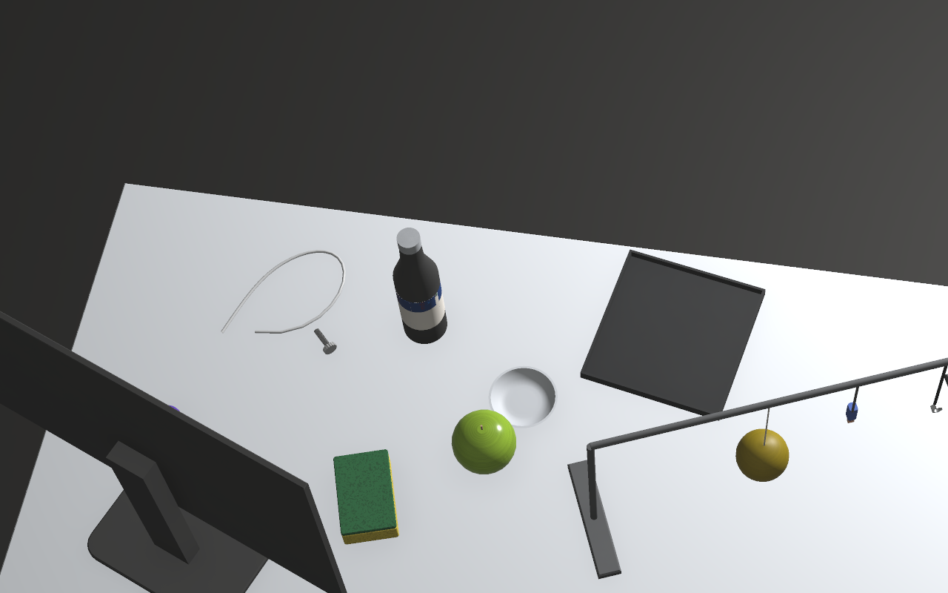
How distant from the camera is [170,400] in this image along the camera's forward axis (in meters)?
2.675

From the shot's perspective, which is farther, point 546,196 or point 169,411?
point 546,196

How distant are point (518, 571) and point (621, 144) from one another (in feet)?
5.076

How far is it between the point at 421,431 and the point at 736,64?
1612mm

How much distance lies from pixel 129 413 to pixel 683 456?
75.5cm

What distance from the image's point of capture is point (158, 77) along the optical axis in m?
4.066

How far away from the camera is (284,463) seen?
2.617m

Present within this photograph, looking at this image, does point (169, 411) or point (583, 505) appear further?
point (583, 505)

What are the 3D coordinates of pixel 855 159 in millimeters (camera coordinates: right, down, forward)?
(739, -265, 3849)

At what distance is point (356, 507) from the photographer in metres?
2.540

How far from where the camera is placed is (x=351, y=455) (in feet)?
8.452

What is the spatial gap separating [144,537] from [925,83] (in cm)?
202.8

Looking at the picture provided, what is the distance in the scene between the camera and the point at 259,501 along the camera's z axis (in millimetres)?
2209

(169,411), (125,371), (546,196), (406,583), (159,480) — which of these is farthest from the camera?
(546,196)

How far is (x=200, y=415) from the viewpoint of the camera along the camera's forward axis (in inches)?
104.77

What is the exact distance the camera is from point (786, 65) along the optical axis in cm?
396.8

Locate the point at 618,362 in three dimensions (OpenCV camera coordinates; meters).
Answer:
(0.194, 0.089, 2.651)
